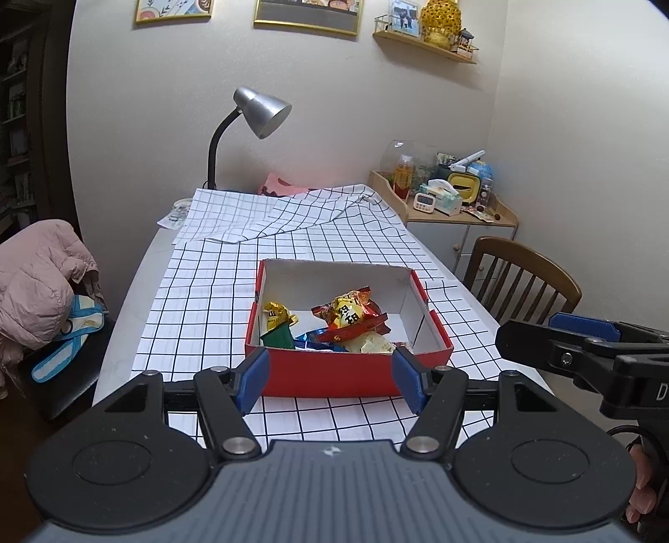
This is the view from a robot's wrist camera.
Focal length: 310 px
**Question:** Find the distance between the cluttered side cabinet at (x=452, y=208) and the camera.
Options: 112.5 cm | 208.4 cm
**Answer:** 112.5 cm

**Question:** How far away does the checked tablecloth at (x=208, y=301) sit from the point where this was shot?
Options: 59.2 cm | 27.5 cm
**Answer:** 59.2 cm

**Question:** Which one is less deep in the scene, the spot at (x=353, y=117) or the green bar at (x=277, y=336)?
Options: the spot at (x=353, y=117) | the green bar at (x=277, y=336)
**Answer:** the green bar at (x=277, y=336)

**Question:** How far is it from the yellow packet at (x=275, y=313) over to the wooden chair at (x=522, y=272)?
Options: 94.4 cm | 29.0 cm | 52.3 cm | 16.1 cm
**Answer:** 94.4 cm

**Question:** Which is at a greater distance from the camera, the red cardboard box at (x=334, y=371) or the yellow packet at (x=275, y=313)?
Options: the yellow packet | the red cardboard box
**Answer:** the yellow packet

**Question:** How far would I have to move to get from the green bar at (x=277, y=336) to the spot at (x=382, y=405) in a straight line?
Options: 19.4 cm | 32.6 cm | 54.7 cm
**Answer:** 19.4 cm

